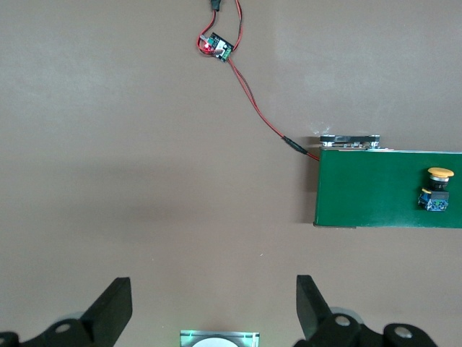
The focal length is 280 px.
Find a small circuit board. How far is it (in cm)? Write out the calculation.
Pixel: (215, 41)
Opposite edges: (207, 39), (229, 54)
Span in the image = √((229 − 207)² + (54 − 39)²) = 27 px
Real span ≈ 5.0 cm
Depth = focal length × real span ÷ span in the image = 280 × 5.0 ÷ 27 = 51.9 cm
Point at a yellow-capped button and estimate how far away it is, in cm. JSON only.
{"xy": [440, 173], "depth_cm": 50.6}
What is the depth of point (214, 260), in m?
0.644
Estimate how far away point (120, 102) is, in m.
0.568
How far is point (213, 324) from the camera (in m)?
0.682
